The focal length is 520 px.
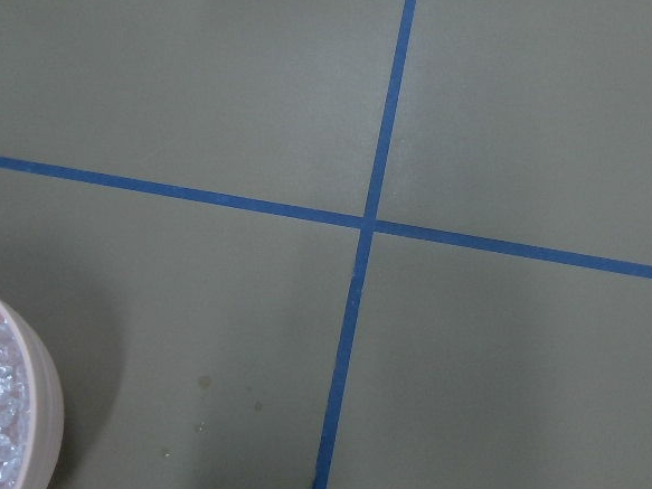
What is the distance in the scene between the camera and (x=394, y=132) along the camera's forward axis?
43.6 cm

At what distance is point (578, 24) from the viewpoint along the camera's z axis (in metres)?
0.462

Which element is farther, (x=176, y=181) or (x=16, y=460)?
(x=176, y=181)

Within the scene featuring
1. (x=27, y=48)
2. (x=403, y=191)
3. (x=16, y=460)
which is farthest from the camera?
(x=27, y=48)

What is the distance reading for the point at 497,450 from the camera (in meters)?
0.357

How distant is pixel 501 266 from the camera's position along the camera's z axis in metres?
0.396

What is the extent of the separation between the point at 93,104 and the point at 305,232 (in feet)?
0.739

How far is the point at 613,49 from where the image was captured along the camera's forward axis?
45.2 centimetres

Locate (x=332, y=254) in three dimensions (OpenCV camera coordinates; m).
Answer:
(0.005, 0.008, 0.406)

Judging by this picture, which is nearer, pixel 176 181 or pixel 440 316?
pixel 440 316

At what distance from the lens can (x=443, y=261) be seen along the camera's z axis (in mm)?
400

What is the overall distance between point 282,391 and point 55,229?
8.89 inches

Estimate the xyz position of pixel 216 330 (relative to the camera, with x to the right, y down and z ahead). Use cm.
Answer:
(-8.2, 6.5, 39.1)

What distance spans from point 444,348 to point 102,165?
316 millimetres

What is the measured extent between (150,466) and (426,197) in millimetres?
284

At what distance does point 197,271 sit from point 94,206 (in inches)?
4.15

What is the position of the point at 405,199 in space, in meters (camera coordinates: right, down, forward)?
(0.064, -0.036, 0.417)

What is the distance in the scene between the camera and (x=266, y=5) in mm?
483

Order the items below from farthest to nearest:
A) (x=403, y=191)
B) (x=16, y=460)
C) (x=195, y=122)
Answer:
(x=195, y=122)
(x=403, y=191)
(x=16, y=460)

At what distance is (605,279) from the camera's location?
0.390 meters

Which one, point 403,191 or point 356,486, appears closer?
point 356,486

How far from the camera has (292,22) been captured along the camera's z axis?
18.72 inches

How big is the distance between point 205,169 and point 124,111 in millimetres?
95
